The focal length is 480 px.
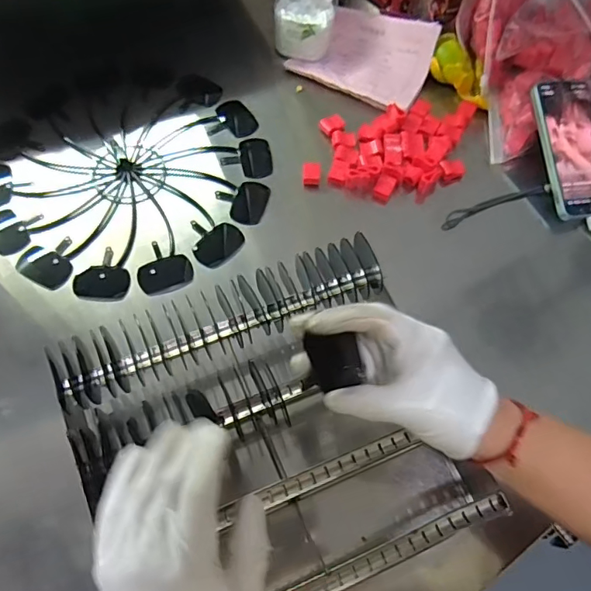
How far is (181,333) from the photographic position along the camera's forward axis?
1.716ft

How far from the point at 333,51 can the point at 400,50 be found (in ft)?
0.289

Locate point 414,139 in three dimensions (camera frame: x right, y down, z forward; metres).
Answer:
(0.143, -0.183, 0.612)

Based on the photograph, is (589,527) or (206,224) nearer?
(589,527)

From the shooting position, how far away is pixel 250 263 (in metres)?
0.533

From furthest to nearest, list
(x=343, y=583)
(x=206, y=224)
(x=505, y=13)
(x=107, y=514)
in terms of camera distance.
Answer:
(x=505, y=13)
(x=206, y=224)
(x=343, y=583)
(x=107, y=514)

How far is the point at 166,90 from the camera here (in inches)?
25.51

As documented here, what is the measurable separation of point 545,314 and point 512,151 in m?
0.668

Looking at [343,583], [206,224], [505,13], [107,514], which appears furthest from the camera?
[505,13]

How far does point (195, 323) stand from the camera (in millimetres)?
528

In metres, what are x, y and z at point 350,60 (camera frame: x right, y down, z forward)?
(0.071, -0.302, 0.675)

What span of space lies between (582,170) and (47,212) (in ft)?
1.988

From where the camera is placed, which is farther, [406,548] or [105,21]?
[105,21]

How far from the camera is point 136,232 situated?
55.0cm

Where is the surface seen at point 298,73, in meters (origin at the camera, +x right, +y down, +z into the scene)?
(0.003, -0.283, 0.668)

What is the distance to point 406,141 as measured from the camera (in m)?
0.611

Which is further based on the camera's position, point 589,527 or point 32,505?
point 32,505

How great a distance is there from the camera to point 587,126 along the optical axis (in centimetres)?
58.9

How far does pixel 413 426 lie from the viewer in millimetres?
306

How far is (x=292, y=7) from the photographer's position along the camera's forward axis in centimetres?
64.7

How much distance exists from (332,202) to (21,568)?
1.914 ft

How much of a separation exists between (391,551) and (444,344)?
0.166 meters

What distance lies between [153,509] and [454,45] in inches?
24.80
